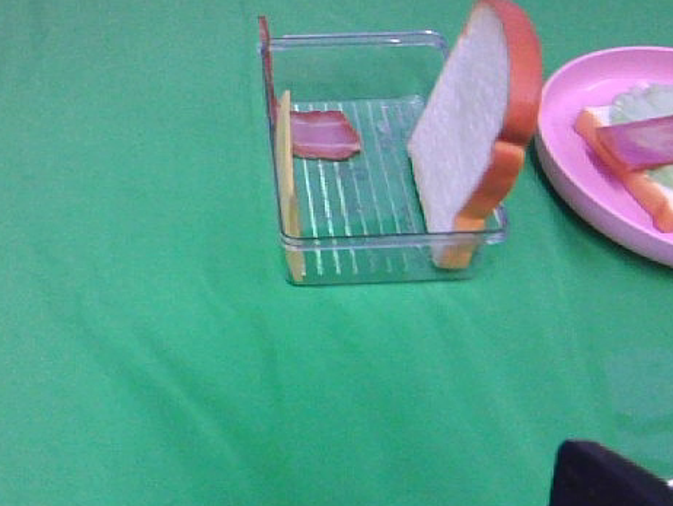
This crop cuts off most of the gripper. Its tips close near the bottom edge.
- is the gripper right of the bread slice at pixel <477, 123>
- Nope.
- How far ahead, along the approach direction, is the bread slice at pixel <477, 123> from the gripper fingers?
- Approximately 309 mm.
